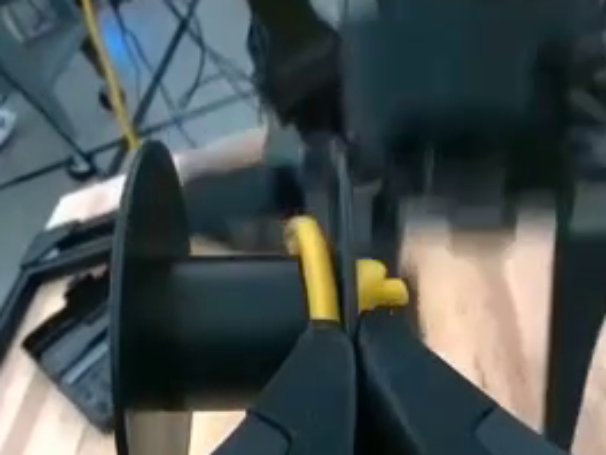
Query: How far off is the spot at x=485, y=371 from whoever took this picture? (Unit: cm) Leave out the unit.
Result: 48.7
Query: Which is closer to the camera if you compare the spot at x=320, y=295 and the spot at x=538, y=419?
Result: spot at x=320, y=295
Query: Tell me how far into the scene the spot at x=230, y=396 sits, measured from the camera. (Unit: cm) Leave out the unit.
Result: 12.4
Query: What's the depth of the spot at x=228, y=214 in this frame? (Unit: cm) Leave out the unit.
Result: 23.2
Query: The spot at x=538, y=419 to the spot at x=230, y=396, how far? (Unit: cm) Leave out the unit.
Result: 36.4
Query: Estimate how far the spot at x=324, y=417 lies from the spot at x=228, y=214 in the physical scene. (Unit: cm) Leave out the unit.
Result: 16.3
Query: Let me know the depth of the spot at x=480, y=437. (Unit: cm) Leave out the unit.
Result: 6.8
